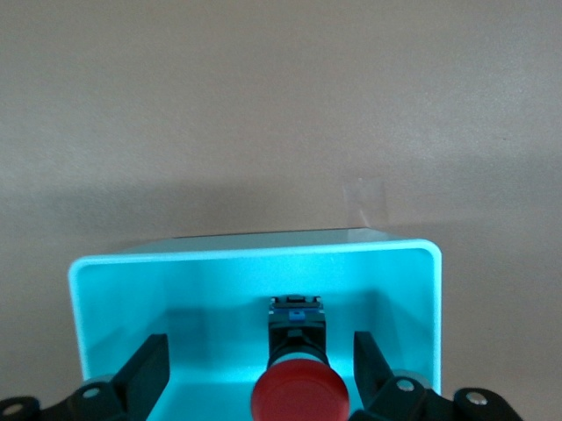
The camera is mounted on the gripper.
Please report the distance between the lens and the spot at pixel (374,68). Give it in cm. Roughly is fine. Return JSON.
Answer:
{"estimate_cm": 19}
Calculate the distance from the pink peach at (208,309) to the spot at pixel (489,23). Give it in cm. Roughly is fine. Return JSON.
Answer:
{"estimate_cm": null}
what depth is the red button at
Give it in cm. Roughly is fine. Return JSON.
Answer:
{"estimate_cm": 14}
The spot at pixel (154,115) — depth in cm? Roughly is fine. Return JSON.
Answer:
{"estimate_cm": 20}
